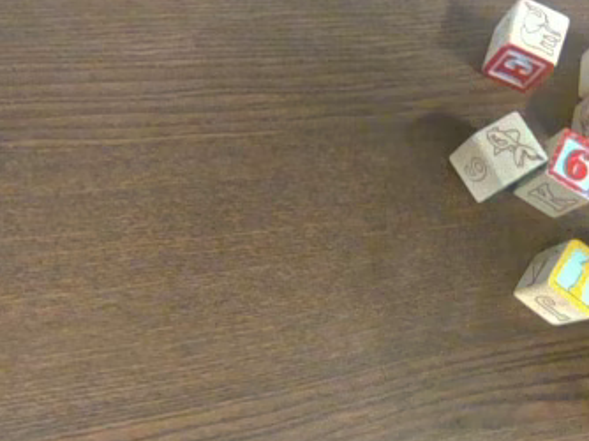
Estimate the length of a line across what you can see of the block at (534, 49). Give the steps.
Real size ≈ 3.7 cm
Opposite edges: (494, 31), (556, 59)
Size in the image = √((556 − 494)² + (59 − 31)²) = 68 px
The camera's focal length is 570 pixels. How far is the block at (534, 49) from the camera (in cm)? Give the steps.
Depth = focal length × real size / size in the image = 570 × 3.7 / 68 = 31.0 cm
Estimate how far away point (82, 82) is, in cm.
29.8
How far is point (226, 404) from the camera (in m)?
0.277
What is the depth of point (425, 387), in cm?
29.3
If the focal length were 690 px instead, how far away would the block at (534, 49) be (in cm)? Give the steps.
Depth = focal length × real size / size in the image = 690 × 3.7 / 68 = 37.5 cm
